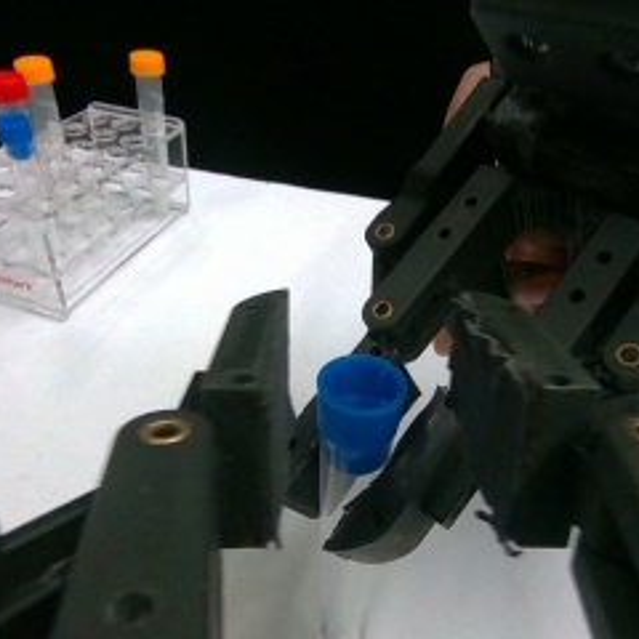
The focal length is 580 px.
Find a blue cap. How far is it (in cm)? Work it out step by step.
Pixel: (363, 387)
Edge pixels: (362, 355), (362, 472)
Apparent span = 472 − 355 = 117 px
Actual span ≈ 2.3 cm
Distance from the camera = focal length × actual span ÷ apparent span = 580 × 2.3 ÷ 117 = 11.4 cm
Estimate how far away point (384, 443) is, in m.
0.113
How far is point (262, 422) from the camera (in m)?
0.076
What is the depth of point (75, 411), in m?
0.293
